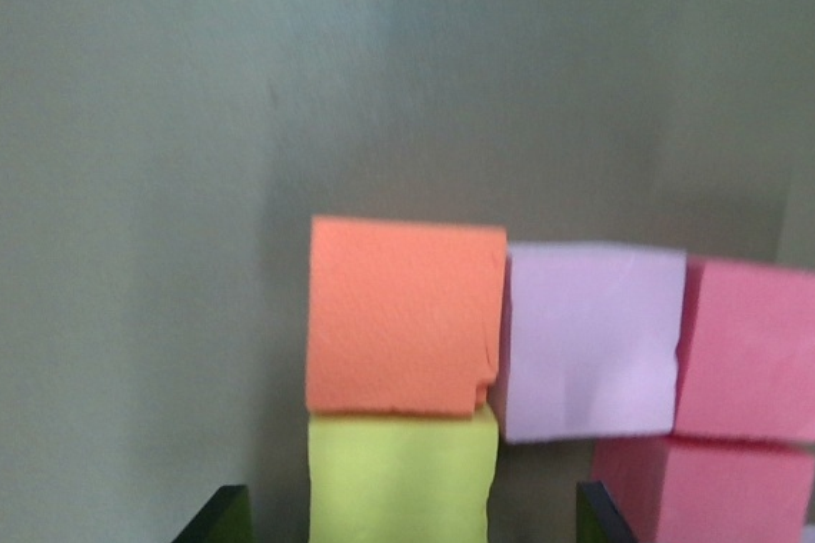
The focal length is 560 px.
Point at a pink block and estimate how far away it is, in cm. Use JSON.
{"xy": [764, 325], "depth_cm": 17.9}
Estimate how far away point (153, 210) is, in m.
0.212
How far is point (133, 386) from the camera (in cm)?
22.0
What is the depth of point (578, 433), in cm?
17.5
